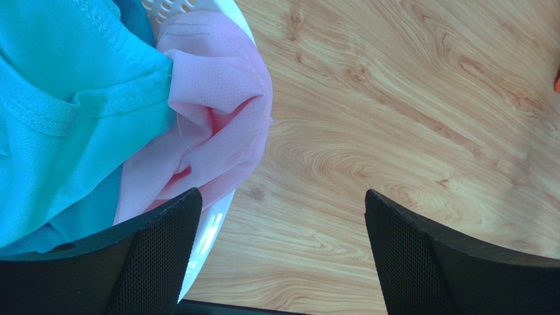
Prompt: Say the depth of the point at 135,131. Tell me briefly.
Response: I'd say 156mm.

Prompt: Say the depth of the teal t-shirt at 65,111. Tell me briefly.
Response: I'd say 113mm.

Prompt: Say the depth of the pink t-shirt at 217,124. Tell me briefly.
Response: I'd say 167mm.

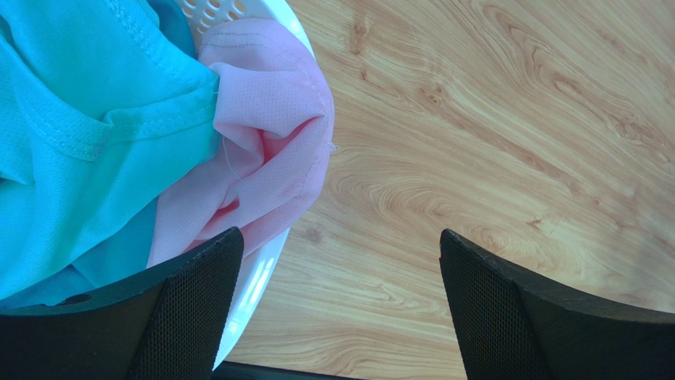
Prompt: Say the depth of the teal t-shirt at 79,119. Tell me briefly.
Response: I'd say 110mm.

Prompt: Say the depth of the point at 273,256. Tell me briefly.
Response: I'd say 185mm.

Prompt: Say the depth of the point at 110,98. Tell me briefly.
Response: I'd say 142mm.

